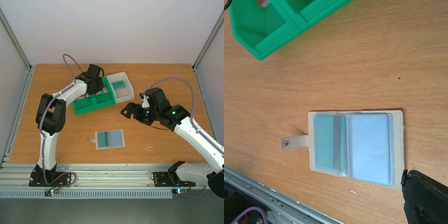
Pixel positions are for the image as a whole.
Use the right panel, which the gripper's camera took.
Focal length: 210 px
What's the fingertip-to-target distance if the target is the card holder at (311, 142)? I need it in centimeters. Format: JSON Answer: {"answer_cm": 26.3}
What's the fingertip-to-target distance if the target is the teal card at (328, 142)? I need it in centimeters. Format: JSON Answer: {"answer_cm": 24.0}
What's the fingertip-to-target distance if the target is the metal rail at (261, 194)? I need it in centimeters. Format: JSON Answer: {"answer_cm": 42.1}
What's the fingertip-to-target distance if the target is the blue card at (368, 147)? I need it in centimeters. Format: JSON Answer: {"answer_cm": 21.1}
